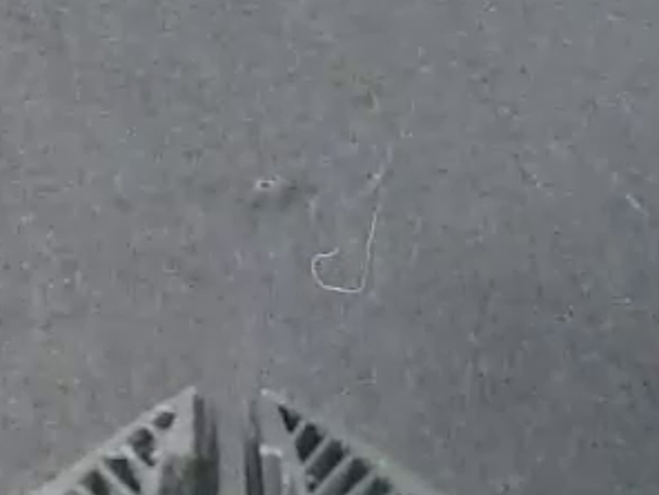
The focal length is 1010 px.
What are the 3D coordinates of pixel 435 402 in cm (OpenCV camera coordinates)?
(1.9, 2.8, 17.9)

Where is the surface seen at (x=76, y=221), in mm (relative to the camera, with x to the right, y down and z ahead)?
(-50, -5, 198)

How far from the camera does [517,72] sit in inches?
7.83

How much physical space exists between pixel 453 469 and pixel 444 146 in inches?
2.42

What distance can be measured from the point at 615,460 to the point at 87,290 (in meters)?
0.101

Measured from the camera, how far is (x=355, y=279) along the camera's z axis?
18.8cm

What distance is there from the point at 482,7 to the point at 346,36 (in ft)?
0.090

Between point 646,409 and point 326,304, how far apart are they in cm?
5.9

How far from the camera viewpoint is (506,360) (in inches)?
7.09

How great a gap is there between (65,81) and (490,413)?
4.31 inches

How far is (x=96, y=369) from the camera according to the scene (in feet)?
0.616

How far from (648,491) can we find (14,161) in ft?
0.445

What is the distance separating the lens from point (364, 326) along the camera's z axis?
0.185m

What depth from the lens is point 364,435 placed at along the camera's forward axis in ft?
0.585

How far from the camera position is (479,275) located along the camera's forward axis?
18.6cm

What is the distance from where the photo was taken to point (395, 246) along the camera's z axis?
7.46 inches

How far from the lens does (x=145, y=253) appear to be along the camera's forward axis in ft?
0.638

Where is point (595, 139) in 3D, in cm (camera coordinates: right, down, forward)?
(5.0, -2.0, 19.2)
